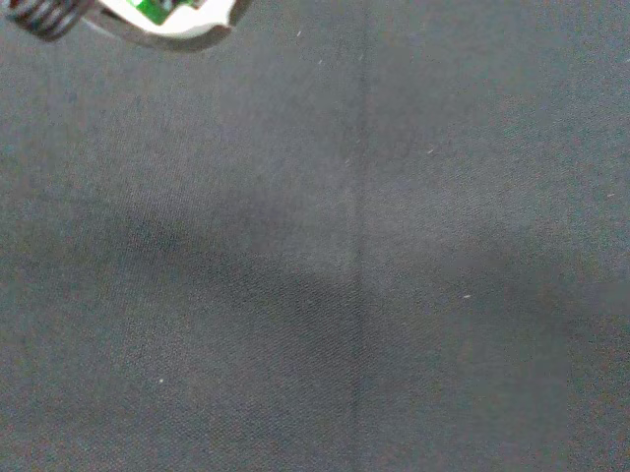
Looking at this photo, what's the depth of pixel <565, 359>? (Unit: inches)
7.3 inches
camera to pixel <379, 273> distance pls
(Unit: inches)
7.4 inches
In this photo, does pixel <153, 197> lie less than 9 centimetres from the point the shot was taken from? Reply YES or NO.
NO
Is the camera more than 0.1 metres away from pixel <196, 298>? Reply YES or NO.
YES
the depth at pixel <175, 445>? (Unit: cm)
15.4 centimetres
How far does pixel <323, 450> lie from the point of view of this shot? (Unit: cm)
16.0 centimetres
